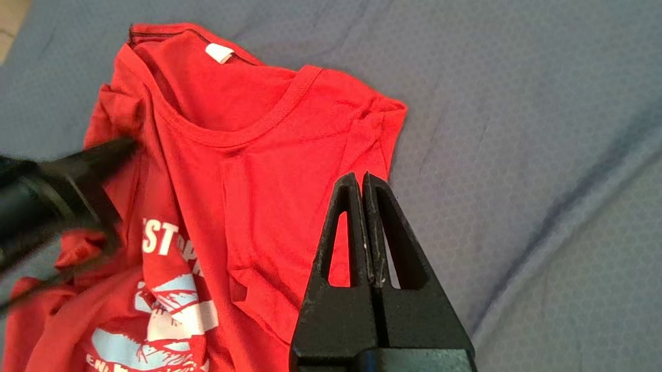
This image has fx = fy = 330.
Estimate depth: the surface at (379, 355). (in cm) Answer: Around 6.5 cm
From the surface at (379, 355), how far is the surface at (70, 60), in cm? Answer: Around 44.8 cm
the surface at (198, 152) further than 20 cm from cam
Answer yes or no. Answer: Yes
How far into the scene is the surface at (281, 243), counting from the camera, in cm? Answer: Around 26.4 cm
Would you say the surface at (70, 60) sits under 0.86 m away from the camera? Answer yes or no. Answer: Yes
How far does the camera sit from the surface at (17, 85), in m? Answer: Around 0.366 m
